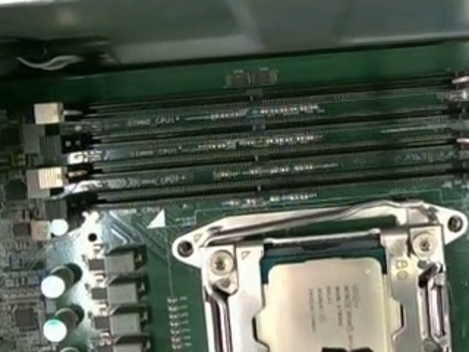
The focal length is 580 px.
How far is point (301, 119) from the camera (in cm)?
20.1
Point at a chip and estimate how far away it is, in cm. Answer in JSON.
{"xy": [323, 302], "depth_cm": 19.6}
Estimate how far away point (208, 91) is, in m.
0.201
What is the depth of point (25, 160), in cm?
20.0
